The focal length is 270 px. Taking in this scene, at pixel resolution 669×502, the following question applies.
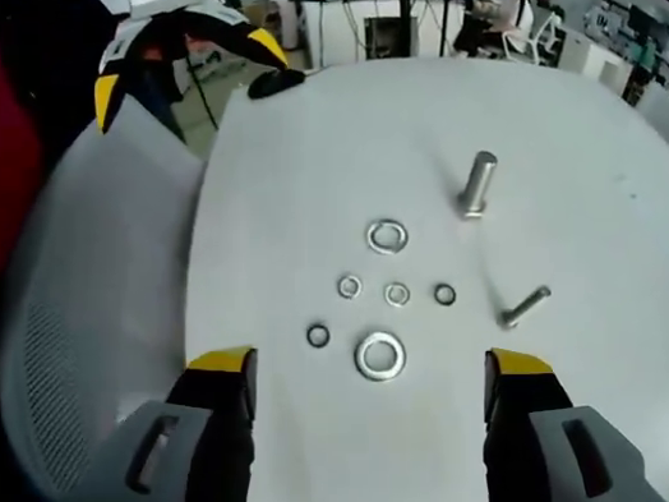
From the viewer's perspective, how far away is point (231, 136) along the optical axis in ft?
1.213

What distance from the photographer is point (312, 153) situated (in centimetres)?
31.2

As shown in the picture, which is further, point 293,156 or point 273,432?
point 293,156

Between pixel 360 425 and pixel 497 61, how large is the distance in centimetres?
78.1

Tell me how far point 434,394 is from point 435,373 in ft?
0.050

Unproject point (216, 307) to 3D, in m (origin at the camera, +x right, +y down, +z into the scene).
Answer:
(-0.104, 0.050, 0.220)

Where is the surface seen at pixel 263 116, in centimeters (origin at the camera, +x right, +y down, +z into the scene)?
(-11.8, -21.2, 38.7)

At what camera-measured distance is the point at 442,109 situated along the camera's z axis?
1.125 feet

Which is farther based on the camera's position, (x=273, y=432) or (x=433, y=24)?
(x=433, y=24)

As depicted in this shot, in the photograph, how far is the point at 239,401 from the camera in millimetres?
76

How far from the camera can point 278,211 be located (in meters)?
0.268

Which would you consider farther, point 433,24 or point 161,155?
point 433,24

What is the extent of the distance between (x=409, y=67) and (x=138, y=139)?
0.504m

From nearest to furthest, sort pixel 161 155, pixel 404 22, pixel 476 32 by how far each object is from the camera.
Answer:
1. pixel 161 155
2. pixel 404 22
3. pixel 476 32

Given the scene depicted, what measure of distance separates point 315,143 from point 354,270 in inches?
7.34

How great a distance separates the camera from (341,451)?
0.486 ft

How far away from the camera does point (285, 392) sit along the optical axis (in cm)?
17.6

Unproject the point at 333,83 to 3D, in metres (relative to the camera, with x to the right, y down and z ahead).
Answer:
(-0.007, -0.302, 0.425)

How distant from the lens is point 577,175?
24.4cm

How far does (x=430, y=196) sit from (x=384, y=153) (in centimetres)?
8.1

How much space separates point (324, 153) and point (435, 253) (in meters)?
0.178

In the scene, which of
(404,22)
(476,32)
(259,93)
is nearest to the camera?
(259,93)

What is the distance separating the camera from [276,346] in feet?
0.642
